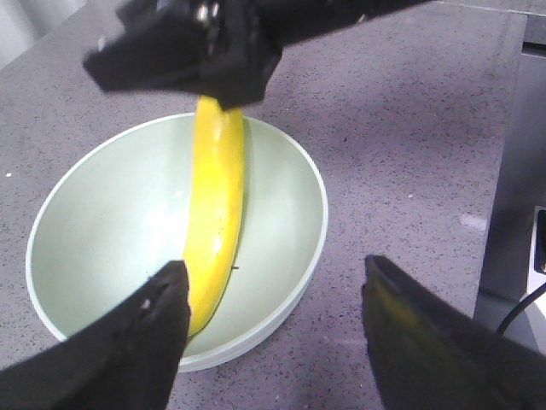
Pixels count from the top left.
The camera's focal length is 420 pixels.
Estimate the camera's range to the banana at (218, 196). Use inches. 12.4 in
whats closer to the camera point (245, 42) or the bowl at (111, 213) point (245, 42)
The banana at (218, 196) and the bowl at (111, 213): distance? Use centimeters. 9.3 cm
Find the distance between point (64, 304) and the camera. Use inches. 10.3 in
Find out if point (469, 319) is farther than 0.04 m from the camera yes
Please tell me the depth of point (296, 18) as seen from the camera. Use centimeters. 19.7 cm
